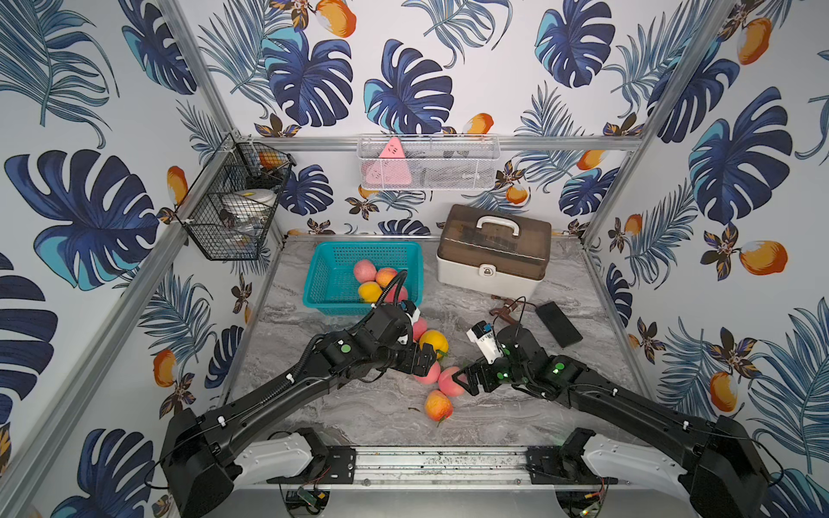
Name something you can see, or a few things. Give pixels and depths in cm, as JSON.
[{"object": "orange peach", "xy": [439, 406], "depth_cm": 79.2}, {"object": "aluminium base rail", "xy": [336, 467], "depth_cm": 75.2}, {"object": "black phone", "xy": [555, 320], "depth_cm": 99.8}, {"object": "pink triangle object", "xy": [392, 168], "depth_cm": 91.0}, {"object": "white bowl in wire basket", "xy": [250, 206], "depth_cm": 81.8}, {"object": "brown white storage box", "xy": [481, 249], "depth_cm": 93.2}]
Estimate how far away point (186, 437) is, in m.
0.405
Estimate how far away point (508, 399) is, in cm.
86.1
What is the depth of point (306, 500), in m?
0.729
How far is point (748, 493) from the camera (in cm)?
42.4
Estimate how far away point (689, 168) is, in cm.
79.9
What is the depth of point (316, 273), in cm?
102.1
